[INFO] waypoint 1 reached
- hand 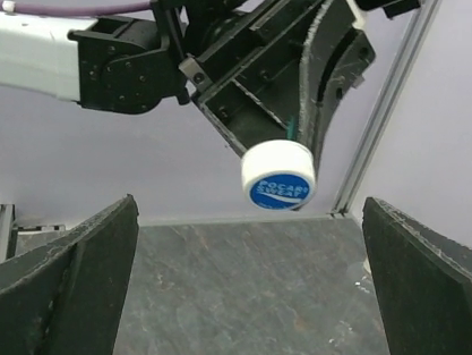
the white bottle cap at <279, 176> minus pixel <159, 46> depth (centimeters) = -14.2
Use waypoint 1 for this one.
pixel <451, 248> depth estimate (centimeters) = 9.8
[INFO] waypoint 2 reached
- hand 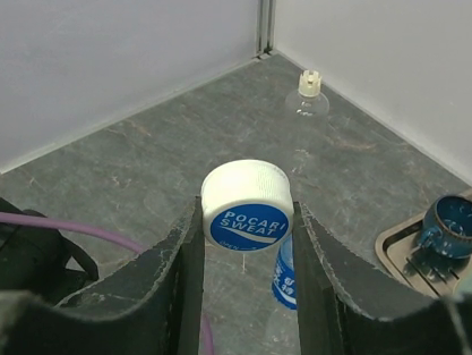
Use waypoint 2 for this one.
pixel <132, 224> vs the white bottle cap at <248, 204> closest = white bottle cap at <248, 204>
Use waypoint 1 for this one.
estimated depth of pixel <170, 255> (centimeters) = 81.9
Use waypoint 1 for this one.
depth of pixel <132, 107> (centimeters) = 33.1
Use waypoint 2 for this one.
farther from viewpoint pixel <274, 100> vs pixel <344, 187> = pixel <274, 100>
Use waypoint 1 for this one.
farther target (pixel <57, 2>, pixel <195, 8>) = pixel <57, 2>
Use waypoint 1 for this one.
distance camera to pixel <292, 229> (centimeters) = 95.9
